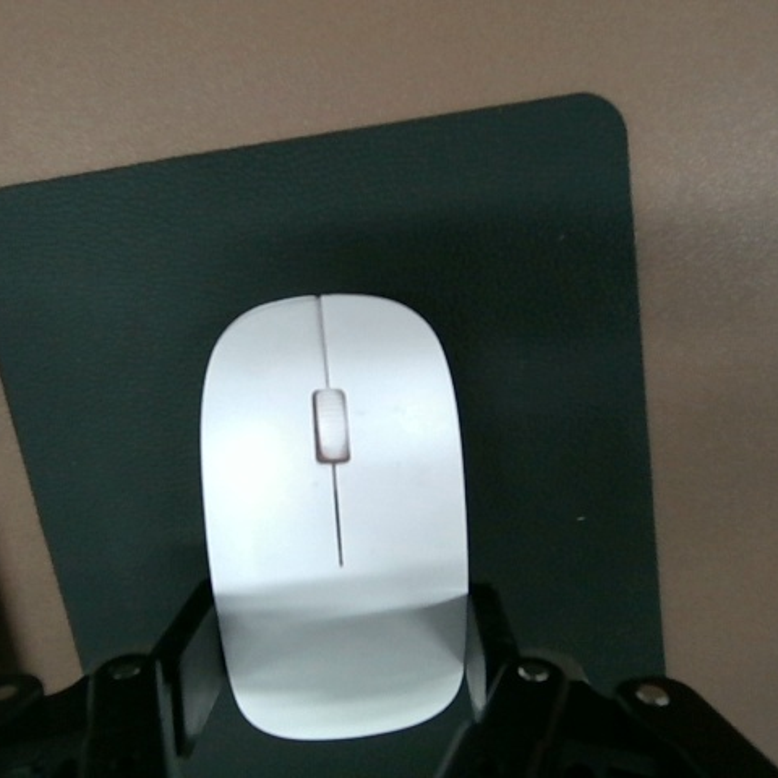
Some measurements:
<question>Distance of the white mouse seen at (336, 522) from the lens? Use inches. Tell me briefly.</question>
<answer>The white mouse seen at (336, 522) has a depth from the camera of 5.5 in.</answer>
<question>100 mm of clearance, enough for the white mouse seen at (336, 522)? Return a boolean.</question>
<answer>true</answer>
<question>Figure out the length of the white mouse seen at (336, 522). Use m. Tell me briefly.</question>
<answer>At its longest, the white mouse seen at (336, 522) measures roughly 0.106 m.</answer>
